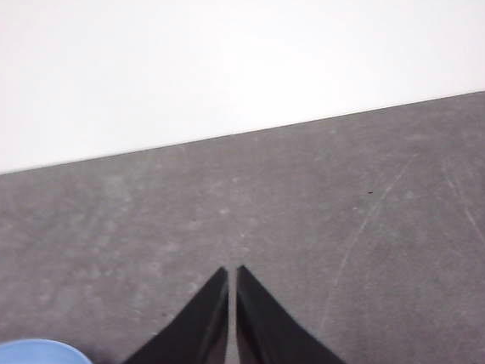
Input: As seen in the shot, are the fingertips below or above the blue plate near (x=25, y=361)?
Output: above
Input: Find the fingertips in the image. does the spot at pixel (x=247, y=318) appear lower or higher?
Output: lower
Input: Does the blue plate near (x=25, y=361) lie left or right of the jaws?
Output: left
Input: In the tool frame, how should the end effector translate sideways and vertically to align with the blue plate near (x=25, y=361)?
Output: 0.173 m left, 0.182 m down
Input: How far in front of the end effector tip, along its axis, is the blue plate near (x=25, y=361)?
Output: 0.146 m
